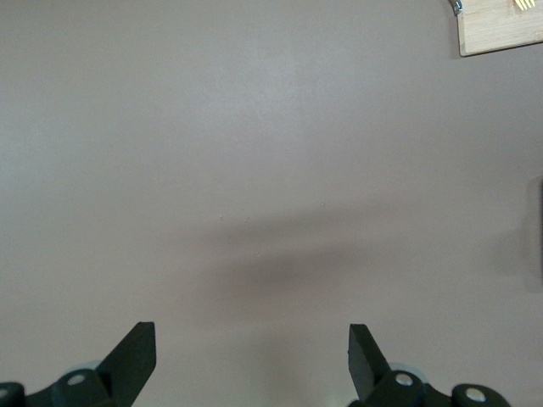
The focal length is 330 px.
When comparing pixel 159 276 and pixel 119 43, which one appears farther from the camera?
pixel 159 276

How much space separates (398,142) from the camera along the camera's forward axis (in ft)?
1.728

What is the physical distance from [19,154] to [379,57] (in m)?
0.609

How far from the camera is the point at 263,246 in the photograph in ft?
1.857

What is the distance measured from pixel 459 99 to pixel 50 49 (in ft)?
2.124

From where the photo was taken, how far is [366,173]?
538mm

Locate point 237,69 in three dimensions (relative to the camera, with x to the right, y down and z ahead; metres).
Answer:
(-0.056, -0.216, 0.512)

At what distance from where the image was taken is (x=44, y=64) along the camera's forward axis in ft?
1.699

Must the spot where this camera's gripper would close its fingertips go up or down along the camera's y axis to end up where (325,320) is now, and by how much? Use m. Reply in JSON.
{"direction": "down", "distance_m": 0.142}

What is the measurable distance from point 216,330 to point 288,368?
15.2cm

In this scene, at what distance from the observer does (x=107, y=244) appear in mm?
574

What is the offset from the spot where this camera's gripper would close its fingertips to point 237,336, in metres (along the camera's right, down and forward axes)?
(-0.056, 0.174, 0.436)

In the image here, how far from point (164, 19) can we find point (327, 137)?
0.311m

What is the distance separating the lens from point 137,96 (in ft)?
1.717

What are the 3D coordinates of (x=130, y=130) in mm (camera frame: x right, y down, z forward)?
(-235, -126, 534)

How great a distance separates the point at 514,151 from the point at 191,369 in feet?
2.226

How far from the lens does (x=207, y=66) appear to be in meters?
0.512

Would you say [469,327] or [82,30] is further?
[469,327]

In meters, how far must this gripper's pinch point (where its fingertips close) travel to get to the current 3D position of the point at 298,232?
0.399

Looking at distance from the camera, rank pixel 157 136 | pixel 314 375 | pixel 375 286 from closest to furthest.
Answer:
1. pixel 157 136
2. pixel 375 286
3. pixel 314 375

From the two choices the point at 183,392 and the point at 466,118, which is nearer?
the point at 466,118

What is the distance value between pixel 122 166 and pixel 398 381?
1.788 feet

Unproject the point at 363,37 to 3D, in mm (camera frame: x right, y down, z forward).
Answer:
(136, -259, 498)

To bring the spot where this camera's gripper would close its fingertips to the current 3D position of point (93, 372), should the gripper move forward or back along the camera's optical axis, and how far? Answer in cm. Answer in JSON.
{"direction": "back", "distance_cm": 5.8}

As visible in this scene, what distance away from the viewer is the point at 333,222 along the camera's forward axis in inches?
21.85

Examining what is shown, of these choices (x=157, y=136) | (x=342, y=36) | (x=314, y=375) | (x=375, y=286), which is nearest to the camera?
(x=342, y=36)

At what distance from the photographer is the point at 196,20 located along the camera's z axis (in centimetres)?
50.0
